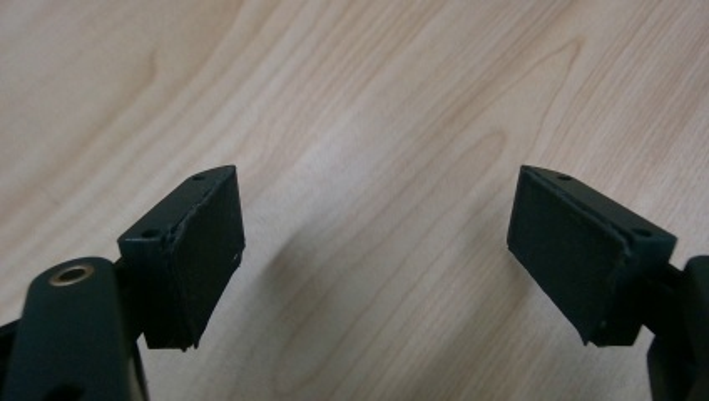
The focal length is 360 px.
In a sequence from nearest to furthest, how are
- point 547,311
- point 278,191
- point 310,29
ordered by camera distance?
1. point 547,311
2. point 278,191
3. point 310,29

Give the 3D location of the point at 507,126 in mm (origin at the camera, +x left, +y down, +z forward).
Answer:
(-53, -26, 125)

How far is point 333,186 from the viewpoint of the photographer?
0.406ft

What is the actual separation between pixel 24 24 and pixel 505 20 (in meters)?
0.215

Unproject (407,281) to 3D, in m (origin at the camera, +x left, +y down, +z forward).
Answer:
(-0.016, 0.025, 0.111)

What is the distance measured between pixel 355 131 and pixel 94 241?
9.8cm

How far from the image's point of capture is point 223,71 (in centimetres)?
14.5

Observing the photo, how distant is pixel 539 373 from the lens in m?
0.099

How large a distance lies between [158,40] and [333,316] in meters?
0.138

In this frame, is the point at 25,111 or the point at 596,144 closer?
the point at 596,144

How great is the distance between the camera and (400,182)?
122 millimetres

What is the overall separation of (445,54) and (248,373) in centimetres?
12.9

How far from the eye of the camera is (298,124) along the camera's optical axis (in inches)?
5.25

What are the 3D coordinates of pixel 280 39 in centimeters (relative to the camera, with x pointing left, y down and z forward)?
(3.0, -6.6, 14.7)

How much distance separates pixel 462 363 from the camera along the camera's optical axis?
0.102 metres

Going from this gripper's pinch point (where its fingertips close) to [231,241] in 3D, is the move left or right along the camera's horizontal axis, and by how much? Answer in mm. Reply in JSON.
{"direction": "left", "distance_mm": 36}

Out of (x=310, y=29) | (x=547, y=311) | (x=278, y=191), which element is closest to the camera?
(x=547, y=311)

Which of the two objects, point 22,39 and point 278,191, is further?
point 22,39

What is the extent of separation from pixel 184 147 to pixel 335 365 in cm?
9.3

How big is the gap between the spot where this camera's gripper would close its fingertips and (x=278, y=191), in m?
0.036

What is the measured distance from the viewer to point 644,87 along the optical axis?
0.411 feet

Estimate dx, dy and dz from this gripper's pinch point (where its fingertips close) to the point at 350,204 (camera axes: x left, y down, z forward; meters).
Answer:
(0.006, 0.006, 0.013)

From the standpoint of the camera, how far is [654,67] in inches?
5.02

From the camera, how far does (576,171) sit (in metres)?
0.117

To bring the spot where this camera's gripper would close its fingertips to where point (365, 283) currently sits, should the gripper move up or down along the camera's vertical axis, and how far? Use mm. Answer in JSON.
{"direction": "down", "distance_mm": 30}

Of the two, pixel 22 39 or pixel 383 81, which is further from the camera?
pixel 22 39

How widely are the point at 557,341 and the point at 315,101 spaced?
11.1 cm
